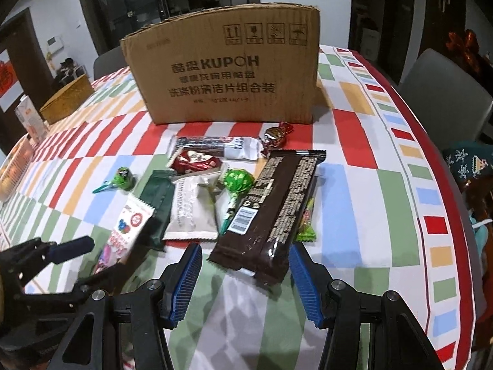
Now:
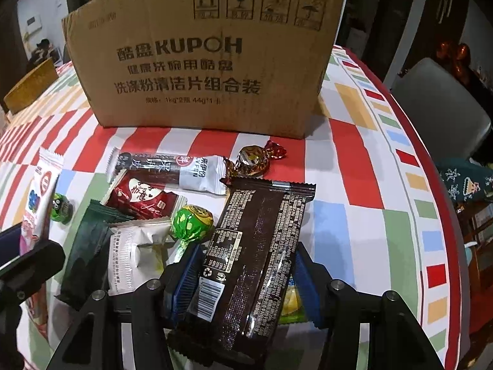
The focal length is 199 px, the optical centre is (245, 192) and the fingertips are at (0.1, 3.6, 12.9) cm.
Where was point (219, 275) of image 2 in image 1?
[254, 204]
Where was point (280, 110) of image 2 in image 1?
[290, 102]
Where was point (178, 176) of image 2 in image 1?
[223, 149]
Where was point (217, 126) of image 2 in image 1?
[247, 118]
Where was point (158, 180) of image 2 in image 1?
[209, 152]
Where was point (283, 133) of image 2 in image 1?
[295, 120]
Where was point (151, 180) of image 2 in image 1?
[204, 152]
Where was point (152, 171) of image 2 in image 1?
[204, 147]
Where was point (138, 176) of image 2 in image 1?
[194, 149]
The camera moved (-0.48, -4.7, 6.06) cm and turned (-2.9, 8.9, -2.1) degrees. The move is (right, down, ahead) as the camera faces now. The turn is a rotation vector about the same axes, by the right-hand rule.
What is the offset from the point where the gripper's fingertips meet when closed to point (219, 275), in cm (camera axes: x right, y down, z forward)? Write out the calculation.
Same point in image 1: (254, 204)
Lens distortion: too large to triangulate
Depth by eye ~ 10.3 cm
Right of the camera ~ -1.4 cm
Down from the camera ~ 4.6 cm
From the fingertips = (right, down, depth) - fingertips = (-1.4, 4.6, 10.3) - (0.1, 3.6, 12.9) = (-1.5, 1.0, -2.6) cm
Between the fingers? maybe
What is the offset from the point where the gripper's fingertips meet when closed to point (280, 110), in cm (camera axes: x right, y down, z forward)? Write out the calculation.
Same point in image 1: (290, 102)
Lens distortion: too large to triangulate
Depth by eye ~ 15.5 cm
Right of the camera ~ 3.0 cm
Down from the camera ~ -6.9 cm
From the fingertips = (right, down, depth) - fingertips = (3.0, -6.9, 15.5) - (0.1, 3.6, 12.9) = (2.9, -10.5, 2.6) cm
Between the fingers? no
